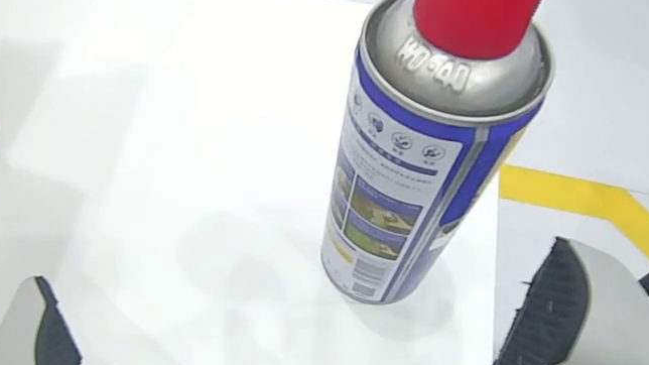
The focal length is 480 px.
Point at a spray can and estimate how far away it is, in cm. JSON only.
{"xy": [450, 77], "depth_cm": 13.9}
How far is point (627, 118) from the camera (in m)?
1.21
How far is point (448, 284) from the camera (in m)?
0.28
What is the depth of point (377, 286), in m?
0.25
